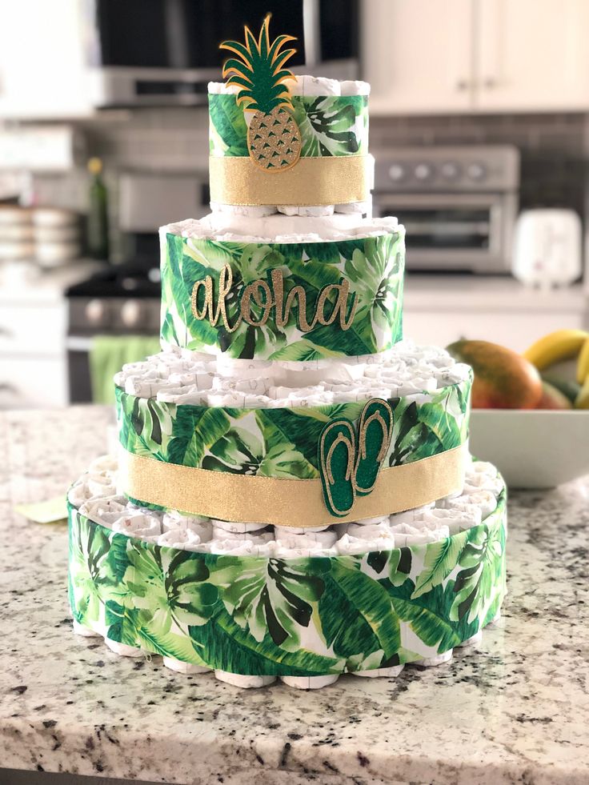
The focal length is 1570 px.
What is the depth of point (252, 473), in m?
1.30
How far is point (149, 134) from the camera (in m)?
3.93
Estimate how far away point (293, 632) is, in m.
1.29
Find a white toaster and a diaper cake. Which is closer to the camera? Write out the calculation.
White toaster: pixel (547, 247), depth ≈ 336.2 cm
Diaper cake: pixel (289, 426), depth ≈ 128.2 cm
Depths: 128.2 < 336.2
Closer: diaper cake
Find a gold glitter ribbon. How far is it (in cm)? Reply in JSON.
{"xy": [288, 493], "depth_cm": 129.5}
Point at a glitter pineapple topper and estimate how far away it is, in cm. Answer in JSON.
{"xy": [266, 97], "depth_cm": 131.4}
